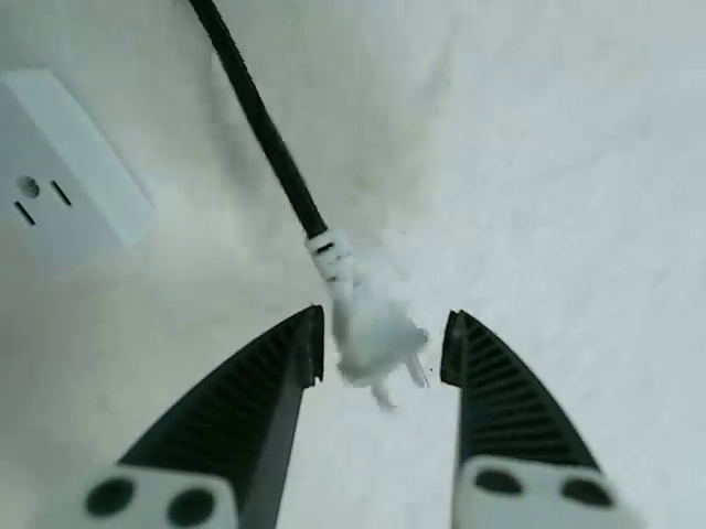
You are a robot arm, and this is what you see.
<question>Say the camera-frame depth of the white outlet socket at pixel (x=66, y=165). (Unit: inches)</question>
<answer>About 5.1 in from the camera.</answer>
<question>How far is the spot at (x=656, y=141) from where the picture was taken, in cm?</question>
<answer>13.0 cm.</answer>
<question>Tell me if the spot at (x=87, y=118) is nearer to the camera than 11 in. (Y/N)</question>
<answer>Y.</answer>
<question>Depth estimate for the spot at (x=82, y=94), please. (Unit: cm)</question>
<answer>Somewhere near 13.2 cm.</answer>
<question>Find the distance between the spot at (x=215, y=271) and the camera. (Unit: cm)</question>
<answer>Around 15.4 cm.</answer>
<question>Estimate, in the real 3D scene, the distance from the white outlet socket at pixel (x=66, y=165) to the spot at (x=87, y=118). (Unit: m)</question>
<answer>~0.015 m</answer>
